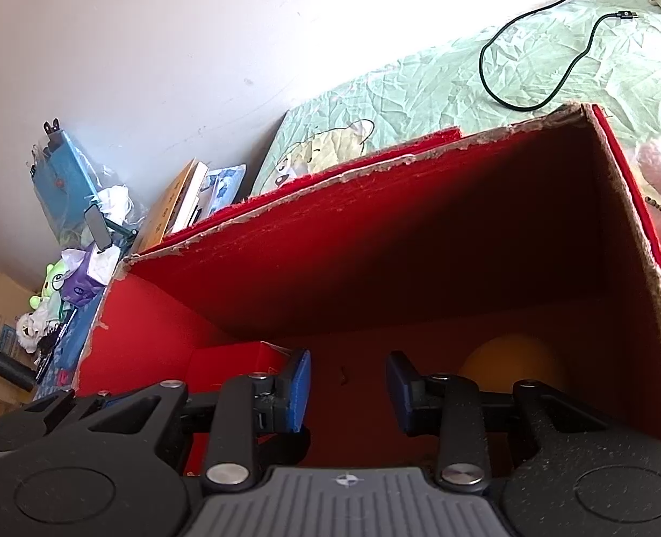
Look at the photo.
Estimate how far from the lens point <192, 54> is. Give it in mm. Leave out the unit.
538
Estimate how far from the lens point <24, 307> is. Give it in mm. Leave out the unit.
949
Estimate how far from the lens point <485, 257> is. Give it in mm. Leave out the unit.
184
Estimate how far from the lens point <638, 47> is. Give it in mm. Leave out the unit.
262
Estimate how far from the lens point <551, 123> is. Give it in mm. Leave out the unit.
116
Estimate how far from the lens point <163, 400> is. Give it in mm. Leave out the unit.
82
